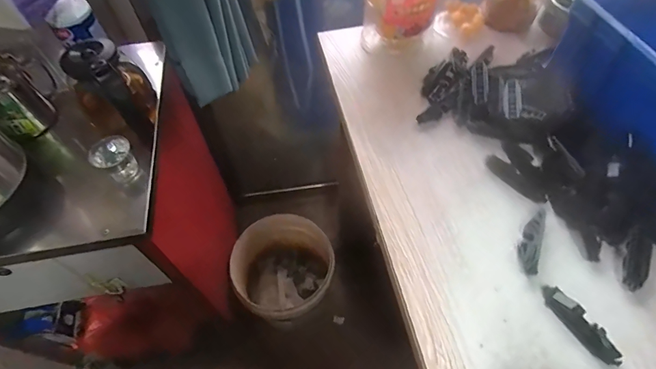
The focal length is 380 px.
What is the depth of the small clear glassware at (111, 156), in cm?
54.6
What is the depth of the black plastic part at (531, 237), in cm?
41.2
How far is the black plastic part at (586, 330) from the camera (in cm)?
36.1
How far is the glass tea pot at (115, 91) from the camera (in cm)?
56.7
